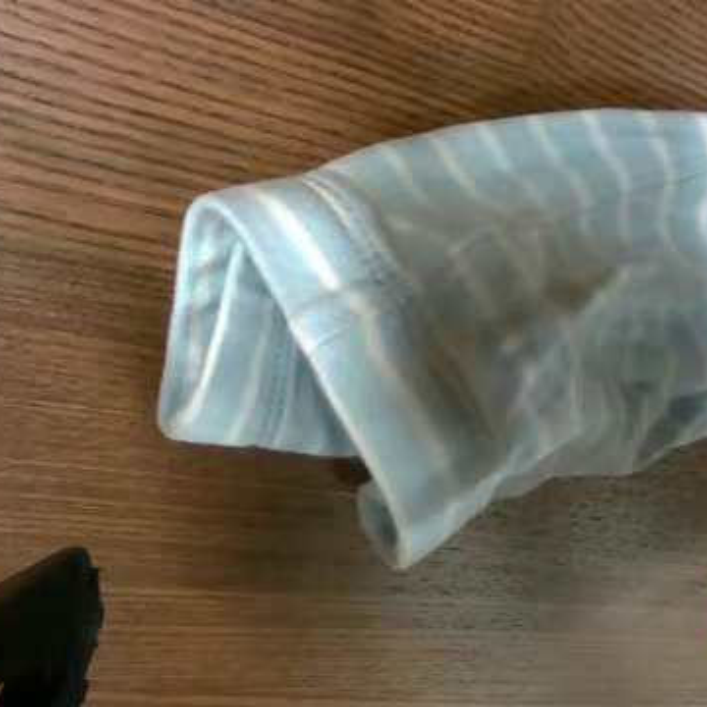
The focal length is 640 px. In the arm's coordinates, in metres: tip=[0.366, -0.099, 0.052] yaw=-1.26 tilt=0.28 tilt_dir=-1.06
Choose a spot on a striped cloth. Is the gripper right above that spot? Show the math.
Striped cloth: at (541, 295)
Going straight down, the gripper lands at: (352, 433)
Error right in the image ~ 0.047 m
Error up in the image ~ 0.024 m
Image right, in the arm's axes = (cos(yaw), sin(yaw)) = (cos(-1.26), sin(-1.26)) = (0.306, -0.952)
Image up, in the arm's axes = (-sin(yaw), cos(yaw)) = (0.952, 0.306)
Move = error right * image right + error up * image up = 0.047 * (0.306, -0.952) + 0.024 * (0.952, 0.306) = (0.037, -0.037) m
Goal = tip + move = (0.366, -0.099) + (0.037, -0.037) = (0.403, -0.136) m
Length of the move = sqrt(0.037**2 + (-0.037)**2) = 0.052 m
Lined up (within 0.02 m)? 0.052 >= 0.02, so no
